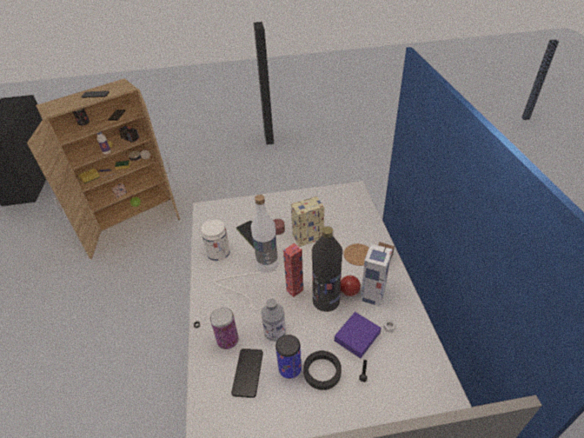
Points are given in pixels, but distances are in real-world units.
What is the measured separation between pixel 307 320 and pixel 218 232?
413mm

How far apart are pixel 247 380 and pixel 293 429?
7.06 inches

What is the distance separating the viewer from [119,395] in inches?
82.36

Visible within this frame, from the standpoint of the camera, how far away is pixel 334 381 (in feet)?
3.629

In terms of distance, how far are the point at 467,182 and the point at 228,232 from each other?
0.857 m

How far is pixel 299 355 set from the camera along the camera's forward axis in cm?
109.2

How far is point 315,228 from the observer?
4.865 ft

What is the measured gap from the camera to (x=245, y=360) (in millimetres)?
1182

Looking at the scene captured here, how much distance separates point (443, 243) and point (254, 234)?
61.6 cm

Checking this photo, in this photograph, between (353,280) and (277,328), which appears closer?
(277,328)

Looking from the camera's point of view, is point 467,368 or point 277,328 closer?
point 277,328

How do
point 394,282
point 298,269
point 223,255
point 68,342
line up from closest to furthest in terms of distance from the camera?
point 298,269
point 394,282
point 223,255
point 68,342

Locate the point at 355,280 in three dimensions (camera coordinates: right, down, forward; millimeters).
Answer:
(198, 193, 1311)

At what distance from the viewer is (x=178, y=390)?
6.884ft

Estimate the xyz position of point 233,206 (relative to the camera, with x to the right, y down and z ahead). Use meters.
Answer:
(-0.239, -0.051, 1.701)

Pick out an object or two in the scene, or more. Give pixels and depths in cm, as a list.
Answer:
- can (224,328): 114.4 cm
- box (375,275): 121.9 cm
- bottle (264,238): 132.0 cm

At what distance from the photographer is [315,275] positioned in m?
1.211

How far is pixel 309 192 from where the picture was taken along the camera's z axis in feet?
5.734
